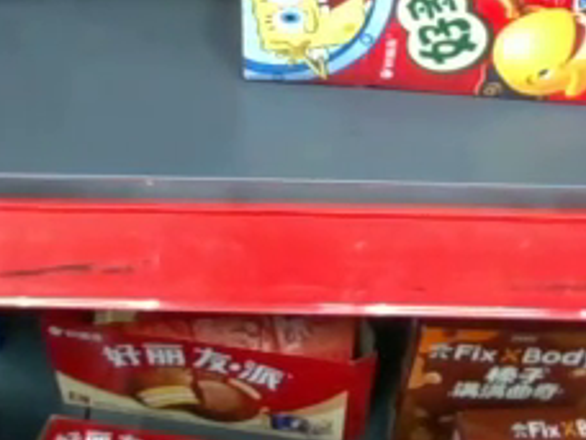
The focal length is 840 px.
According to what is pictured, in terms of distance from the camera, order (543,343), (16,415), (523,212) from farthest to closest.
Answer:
(16,415), (543,343), (523,212)

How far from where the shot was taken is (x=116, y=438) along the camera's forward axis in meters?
0.644

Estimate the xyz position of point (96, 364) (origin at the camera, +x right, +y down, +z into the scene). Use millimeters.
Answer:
(-173, 124, 721)

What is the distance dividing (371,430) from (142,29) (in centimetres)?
53.6

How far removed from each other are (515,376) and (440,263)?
0.391 m

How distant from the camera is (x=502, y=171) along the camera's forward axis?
12.65 inches

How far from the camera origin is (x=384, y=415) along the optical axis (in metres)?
0.794

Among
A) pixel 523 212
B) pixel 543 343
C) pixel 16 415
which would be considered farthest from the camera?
pixel 16 415

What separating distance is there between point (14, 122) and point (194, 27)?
9.3cm

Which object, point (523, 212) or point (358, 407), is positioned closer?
point (523, 212)

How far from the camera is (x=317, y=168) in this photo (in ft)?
1.036

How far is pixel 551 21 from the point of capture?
1.069ft

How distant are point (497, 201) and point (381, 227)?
4.4 cm

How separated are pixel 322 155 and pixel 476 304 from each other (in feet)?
0.279

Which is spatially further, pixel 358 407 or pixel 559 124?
pixel 358 407

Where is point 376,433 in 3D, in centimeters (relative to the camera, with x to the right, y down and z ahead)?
(7.6, 20.0, 79.5)

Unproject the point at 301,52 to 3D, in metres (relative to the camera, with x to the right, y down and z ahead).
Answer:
(0.002, -0.067, 0.338)

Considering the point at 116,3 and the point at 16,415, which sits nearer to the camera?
the point at 116,3

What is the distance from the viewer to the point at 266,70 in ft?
1.128

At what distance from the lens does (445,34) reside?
33.1 cm

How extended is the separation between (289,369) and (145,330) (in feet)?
0.417

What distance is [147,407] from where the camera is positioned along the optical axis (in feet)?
2.519

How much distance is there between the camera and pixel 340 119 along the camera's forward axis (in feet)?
1.100
